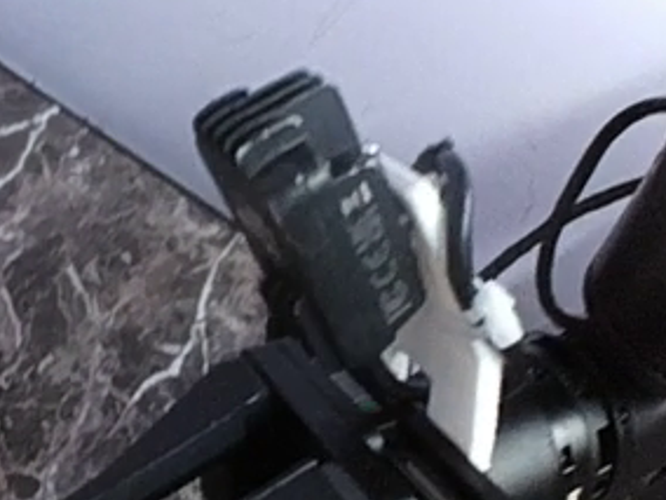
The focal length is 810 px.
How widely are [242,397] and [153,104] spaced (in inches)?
20.37

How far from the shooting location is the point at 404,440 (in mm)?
180

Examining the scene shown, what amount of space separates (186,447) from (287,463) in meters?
0.027

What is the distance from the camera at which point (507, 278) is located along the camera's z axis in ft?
2.125

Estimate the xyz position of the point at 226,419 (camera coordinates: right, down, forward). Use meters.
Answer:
(-0.025, 0.040, 0.187)

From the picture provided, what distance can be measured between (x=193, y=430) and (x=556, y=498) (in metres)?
0.094

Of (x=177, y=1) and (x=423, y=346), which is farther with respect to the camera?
(x=177, y=1)

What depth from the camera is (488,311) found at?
0.155 meters

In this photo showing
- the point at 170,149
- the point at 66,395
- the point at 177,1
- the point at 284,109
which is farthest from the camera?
the point at 170,149

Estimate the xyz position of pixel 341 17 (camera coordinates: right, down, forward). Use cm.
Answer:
(0.8, -17.4, 59.2)

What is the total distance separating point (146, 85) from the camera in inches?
25.90

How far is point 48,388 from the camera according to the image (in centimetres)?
41.2

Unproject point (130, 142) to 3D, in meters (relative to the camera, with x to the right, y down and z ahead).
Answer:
(-0.178, -0.095, 0.688)

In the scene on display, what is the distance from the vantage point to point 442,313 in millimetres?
159

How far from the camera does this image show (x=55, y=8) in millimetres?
645

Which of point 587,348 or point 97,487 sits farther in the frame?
point 587,348

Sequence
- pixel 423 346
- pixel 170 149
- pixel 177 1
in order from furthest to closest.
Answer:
1. pixel 170 149
2. pixel 177 1
3. pixel 423 346

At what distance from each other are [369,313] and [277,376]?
0.052 m

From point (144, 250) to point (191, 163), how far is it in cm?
16.6

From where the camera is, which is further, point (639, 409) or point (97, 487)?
point (639, 409)

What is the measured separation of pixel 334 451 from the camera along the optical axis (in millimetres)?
171

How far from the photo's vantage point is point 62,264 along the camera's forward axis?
48.3cm

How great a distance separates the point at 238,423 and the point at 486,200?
47.0 cm
